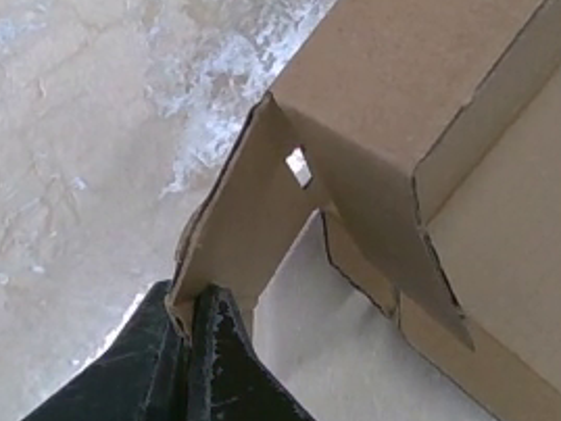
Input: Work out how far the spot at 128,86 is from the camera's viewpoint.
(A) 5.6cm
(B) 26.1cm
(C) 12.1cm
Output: B
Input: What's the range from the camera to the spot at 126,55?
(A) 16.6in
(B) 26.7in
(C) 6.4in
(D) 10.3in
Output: D
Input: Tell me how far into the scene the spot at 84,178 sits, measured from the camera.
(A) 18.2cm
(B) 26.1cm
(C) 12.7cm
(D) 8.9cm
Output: B
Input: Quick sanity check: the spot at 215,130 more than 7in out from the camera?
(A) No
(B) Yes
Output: B
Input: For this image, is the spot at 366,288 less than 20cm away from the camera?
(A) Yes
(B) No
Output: B
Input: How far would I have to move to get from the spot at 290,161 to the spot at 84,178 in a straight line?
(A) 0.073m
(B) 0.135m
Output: B
